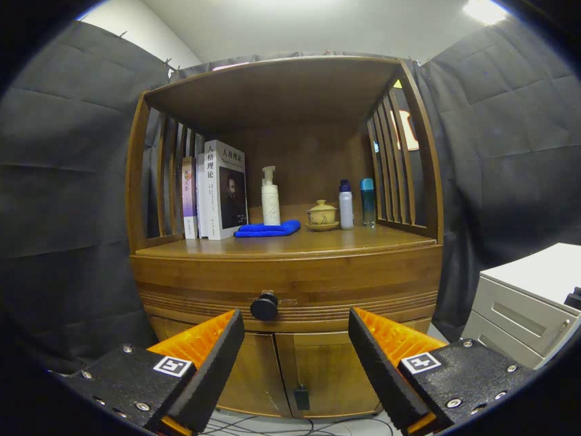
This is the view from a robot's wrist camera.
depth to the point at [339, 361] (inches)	11.7
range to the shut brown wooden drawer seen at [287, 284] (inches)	12.0
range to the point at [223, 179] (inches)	20.5
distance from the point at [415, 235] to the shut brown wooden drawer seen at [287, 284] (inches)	9.7
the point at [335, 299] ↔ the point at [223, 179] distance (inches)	15.7
